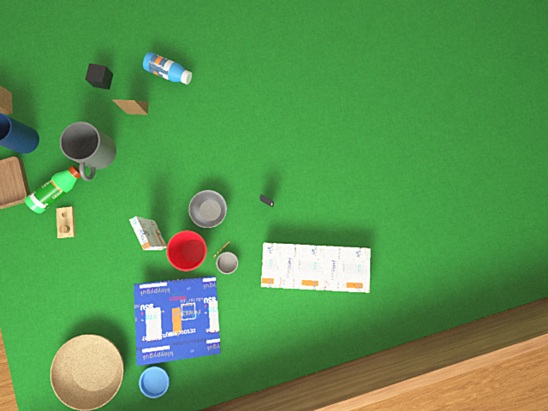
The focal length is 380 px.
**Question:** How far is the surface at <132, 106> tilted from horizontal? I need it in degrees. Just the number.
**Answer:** 90

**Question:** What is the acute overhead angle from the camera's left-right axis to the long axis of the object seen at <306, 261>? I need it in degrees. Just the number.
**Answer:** 3

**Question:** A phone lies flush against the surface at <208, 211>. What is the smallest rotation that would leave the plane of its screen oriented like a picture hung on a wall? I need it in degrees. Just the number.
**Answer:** 90

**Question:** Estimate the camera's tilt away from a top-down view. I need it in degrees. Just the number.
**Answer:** 7

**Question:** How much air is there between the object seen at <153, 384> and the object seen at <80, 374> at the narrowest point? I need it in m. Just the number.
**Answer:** 0.035

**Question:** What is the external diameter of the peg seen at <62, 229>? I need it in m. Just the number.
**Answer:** 0.019

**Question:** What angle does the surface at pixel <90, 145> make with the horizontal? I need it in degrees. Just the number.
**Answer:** 0

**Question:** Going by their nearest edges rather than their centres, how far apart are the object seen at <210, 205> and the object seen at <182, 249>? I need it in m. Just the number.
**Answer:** 0.022

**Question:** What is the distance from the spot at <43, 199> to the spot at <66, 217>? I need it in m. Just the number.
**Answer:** 0.064

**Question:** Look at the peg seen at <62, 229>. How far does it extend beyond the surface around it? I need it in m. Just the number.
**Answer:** 0.015

